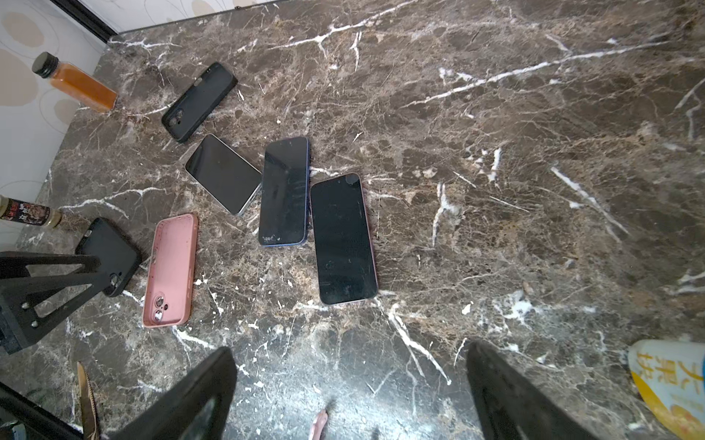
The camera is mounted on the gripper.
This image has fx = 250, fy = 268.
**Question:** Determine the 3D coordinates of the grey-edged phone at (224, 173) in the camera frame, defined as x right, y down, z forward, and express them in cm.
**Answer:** -19.6, -6.4, 37.7

